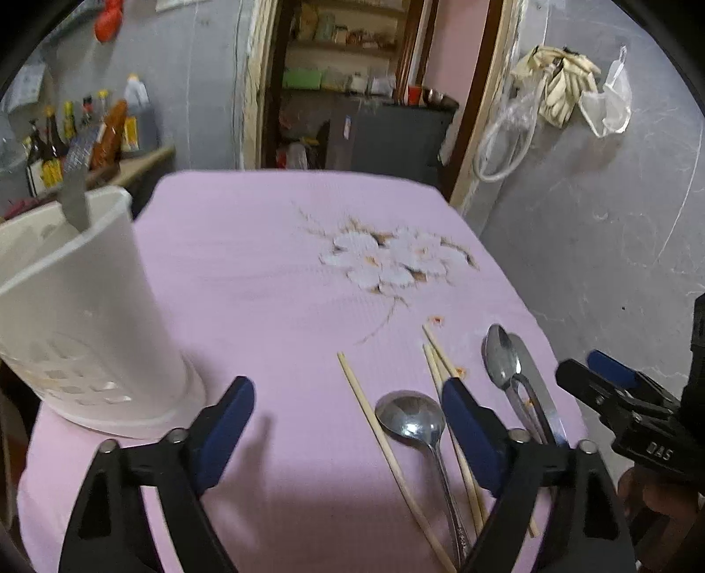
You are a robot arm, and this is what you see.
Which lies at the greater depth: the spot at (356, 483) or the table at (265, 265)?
The table at (265, 265).
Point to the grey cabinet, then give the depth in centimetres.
(397, 132), 96 cm
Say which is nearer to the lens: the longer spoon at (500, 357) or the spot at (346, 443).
The spot at (346, 443).
